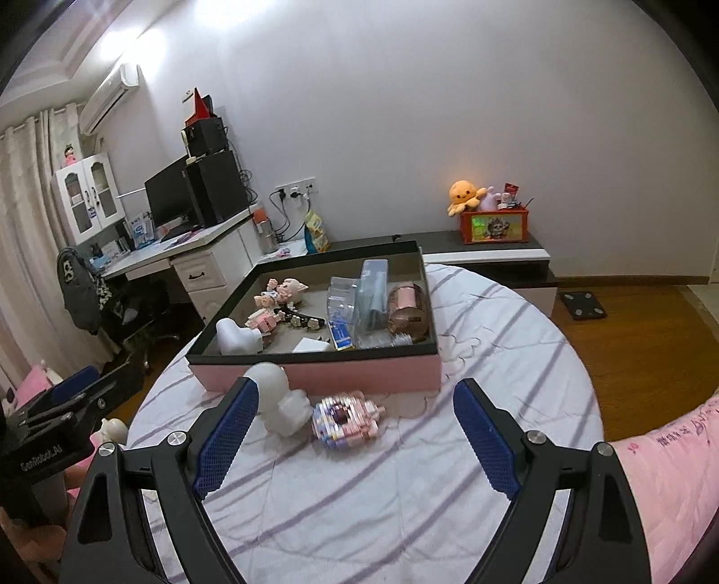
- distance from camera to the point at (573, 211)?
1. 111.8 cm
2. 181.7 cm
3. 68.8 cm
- 1
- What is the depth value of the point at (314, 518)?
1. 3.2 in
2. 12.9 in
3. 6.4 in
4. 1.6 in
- 3
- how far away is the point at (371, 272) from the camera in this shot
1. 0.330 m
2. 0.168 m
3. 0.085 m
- 1
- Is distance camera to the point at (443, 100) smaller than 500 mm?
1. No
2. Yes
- 1
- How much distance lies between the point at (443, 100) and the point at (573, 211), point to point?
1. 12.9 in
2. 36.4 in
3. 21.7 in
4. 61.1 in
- 2
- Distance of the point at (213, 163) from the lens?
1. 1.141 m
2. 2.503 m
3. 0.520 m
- 1
